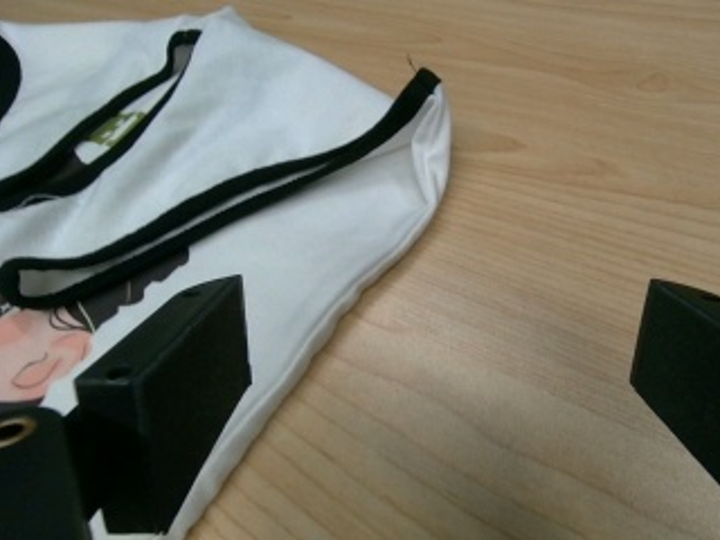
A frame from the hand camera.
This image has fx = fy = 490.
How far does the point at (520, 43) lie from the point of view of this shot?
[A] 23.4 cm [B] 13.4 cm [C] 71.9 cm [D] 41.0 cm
A
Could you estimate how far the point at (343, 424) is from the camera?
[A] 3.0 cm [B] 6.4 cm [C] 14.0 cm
C
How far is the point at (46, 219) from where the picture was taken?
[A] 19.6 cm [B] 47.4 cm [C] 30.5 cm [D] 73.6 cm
A
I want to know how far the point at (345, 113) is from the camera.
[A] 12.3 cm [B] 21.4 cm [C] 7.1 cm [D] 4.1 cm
B
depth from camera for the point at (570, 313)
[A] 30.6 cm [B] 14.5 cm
B
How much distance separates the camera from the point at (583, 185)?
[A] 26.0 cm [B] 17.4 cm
B
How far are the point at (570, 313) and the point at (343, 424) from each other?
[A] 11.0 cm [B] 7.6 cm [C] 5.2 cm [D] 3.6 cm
B
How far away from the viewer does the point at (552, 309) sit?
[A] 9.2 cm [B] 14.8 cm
B
